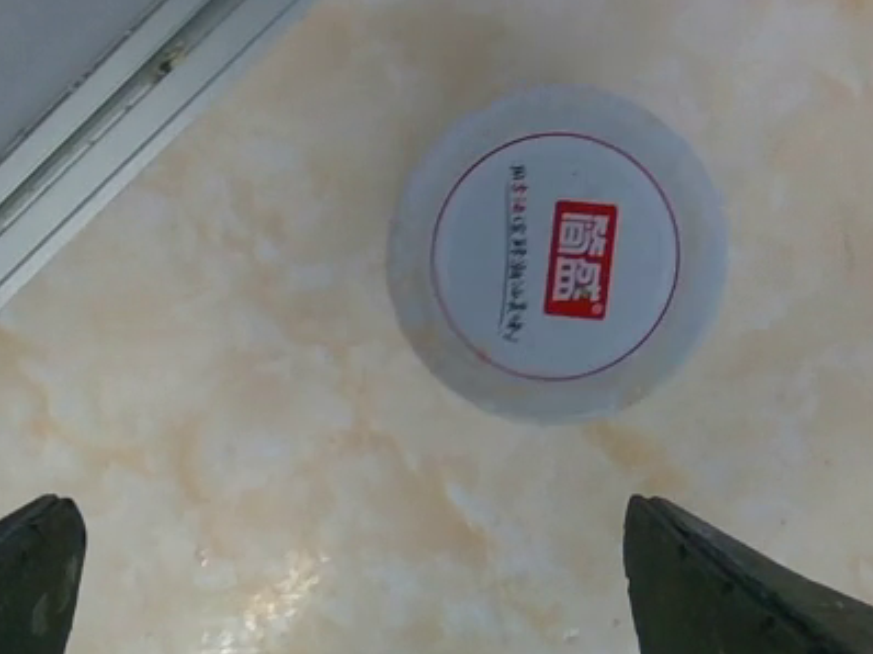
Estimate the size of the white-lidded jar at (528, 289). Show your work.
Actual span ≈ 6.0 cm
Edges: (449, 387), (663, 125)
Span in pixels = √((663 - 449)² + (387 - 125)²) = 338 px
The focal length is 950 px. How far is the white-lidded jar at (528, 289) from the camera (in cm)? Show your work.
Depth = focal length · actual span / span in pixels = 950 · 6.0 / 338 = 16.9 cm
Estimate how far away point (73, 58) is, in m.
0.283
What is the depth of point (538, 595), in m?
0.274
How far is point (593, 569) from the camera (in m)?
0.271
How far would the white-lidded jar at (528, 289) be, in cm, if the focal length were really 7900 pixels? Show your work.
Depth = focal length · actual span / span in pixels = 7900 · 6.0 / 338 = 140.2 cm
